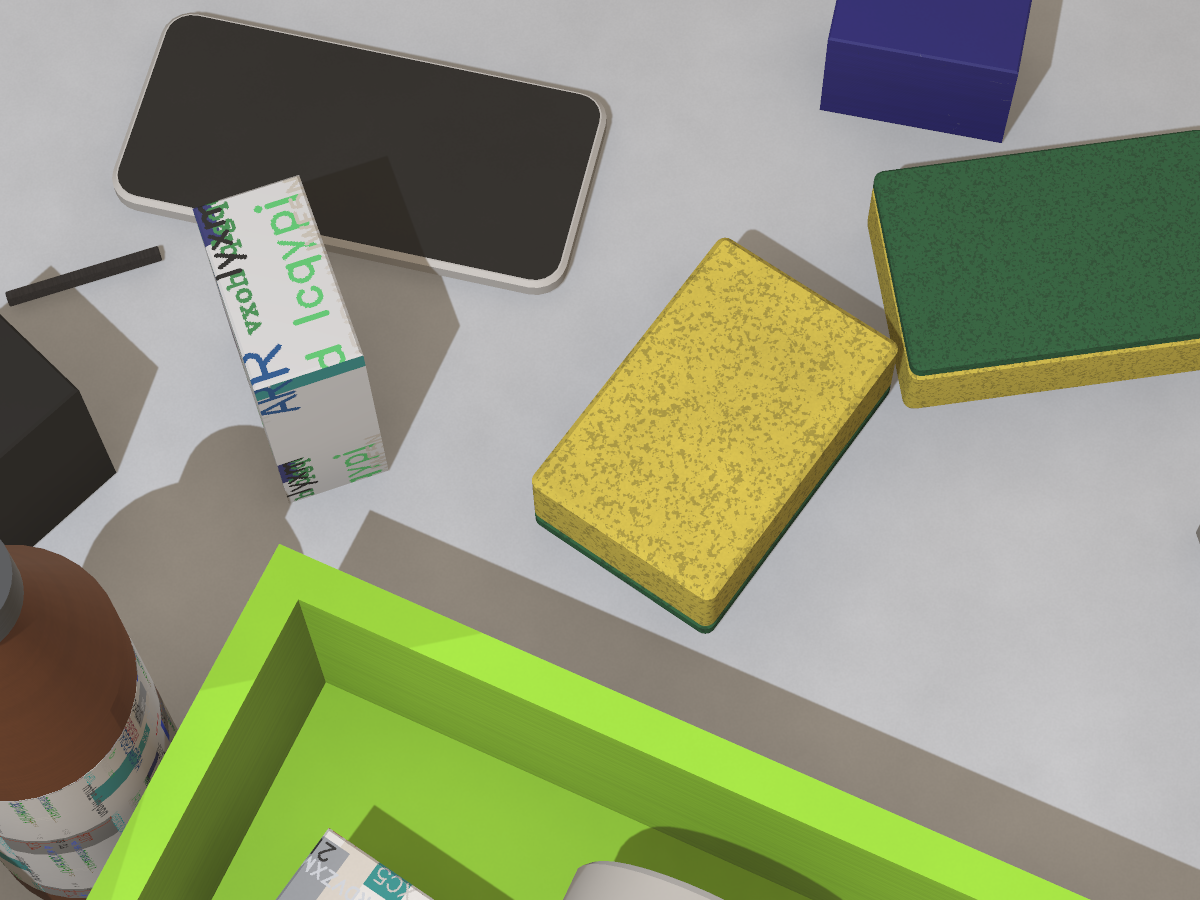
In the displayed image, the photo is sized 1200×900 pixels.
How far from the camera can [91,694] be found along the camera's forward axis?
2.237ft

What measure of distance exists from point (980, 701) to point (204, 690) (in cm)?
23.0

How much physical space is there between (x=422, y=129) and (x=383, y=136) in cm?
1.3

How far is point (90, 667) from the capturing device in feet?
2.23

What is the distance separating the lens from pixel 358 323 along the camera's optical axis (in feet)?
2.87

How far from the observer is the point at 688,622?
0.83m

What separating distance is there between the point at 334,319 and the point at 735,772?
6.65 inches

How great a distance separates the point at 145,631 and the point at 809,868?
213 mm

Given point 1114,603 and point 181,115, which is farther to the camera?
point 181,115

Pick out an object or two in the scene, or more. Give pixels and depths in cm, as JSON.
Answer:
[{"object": "phone", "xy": [368, 149], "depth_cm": 89.0}, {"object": "box", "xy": [293, 337], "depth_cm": 78.0}]

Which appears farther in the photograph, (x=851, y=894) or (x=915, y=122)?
(x=915, y=122)

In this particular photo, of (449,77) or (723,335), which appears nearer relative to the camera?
(723,335)

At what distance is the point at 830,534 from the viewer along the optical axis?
0.85 metres

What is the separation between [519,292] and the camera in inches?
34.62

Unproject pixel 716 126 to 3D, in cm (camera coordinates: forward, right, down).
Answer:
(90.1, 3.7, -10.4)

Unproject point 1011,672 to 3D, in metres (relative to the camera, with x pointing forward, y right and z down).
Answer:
(0.828, 0.122, 0.066)

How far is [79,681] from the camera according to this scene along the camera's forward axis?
2.223ft

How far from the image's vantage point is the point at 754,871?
0.80 m
